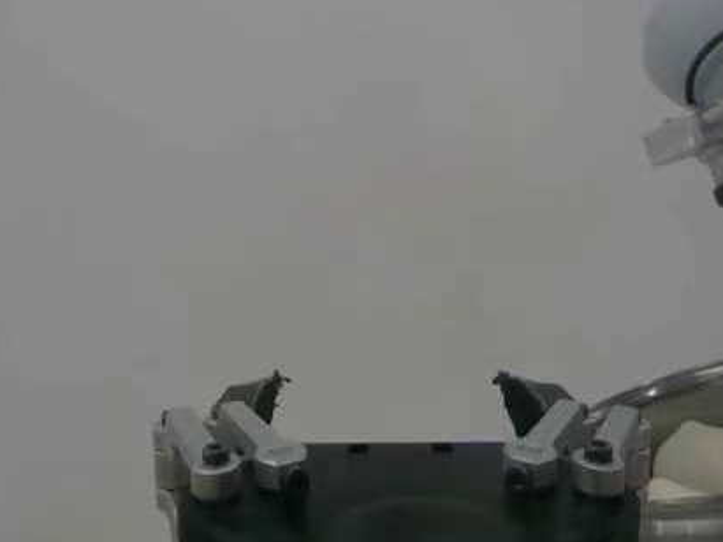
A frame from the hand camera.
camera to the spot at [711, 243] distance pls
~69 cm

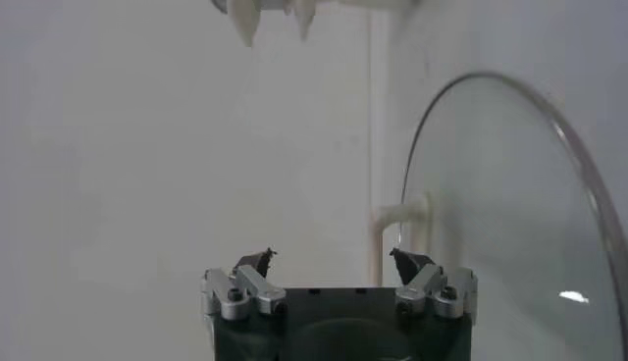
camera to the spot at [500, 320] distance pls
~21 cm

